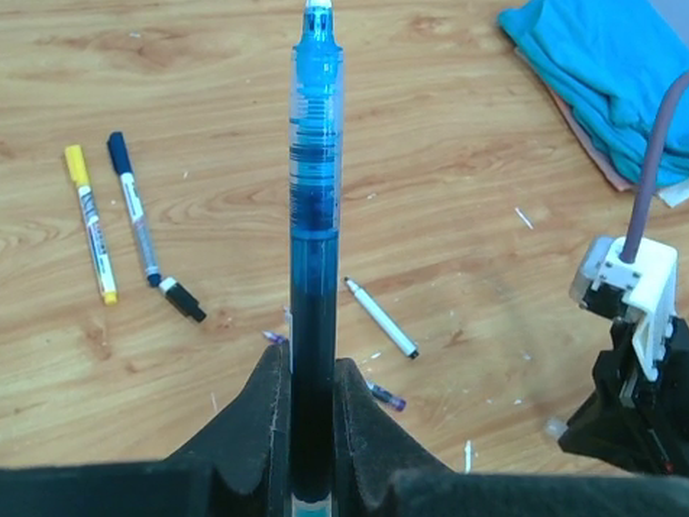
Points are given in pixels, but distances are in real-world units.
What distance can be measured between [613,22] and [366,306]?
497 mm

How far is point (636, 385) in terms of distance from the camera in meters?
0.332

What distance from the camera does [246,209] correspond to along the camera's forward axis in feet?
1.572

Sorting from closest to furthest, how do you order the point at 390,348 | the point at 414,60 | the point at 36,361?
1. the point at 36,361
2. the point at 390,348
3. the point at 414,60

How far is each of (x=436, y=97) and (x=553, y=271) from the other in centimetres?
21.7

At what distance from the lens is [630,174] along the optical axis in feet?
1.957

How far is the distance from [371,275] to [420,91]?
9.07 inches

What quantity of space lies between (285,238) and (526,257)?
230 millimetres

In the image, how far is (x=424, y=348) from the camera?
1.528ft

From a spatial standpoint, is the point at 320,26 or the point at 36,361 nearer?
the point at 320,26

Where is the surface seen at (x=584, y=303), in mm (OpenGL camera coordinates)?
(138, -26, -331)

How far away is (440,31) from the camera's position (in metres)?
0.659

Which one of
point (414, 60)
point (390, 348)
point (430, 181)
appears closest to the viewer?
point (390, 348)

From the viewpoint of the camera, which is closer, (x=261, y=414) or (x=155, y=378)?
(x=261, y=414)

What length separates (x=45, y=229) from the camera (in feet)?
1.379

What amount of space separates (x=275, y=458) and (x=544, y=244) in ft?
1.677

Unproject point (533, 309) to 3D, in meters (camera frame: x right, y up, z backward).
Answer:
(0.169, -0.046, -0.515)

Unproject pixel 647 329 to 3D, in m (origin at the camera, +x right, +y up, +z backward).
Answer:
(0.171, -0.040, -0.323)

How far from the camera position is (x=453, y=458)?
1.406 feet

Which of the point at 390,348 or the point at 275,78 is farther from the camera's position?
the point at 275,78

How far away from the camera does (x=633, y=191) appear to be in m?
0.625

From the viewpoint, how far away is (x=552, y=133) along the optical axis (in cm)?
63.2

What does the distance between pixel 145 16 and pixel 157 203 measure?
212 millimetres
